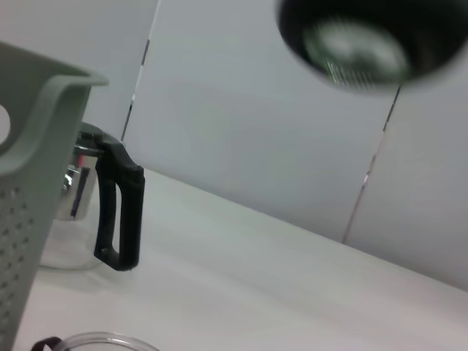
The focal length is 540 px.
camera to the black handle at (116, 169) distance pls
I need it in cm. Roughly is fine. Tell me briefly.
Answer: 46 cm or so.
how long is the thing, the black handle at (116, 169)
I need it in cm. Roughly is fine. Tell me briefly.
Answer: close to 11 cm
